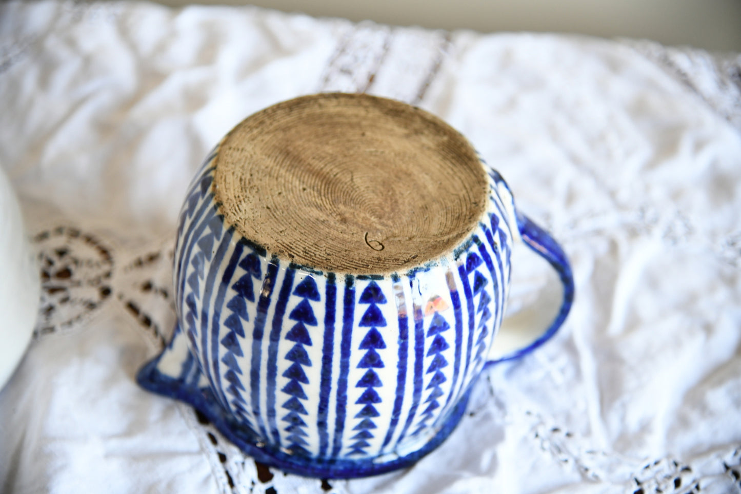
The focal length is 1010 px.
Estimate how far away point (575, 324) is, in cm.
44.2
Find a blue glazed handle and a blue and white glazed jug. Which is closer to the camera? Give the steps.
Blue glazed handle: at (561, 268), depth ≈ 39.6 cm
Blue and white glazed jug: at (345, 287), depth ≈ 31.9 cm
Compare the depths: 31.9 < 39.6
Answer: blue and white glazed jug
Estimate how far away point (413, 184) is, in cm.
35.7
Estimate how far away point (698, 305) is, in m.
0.452
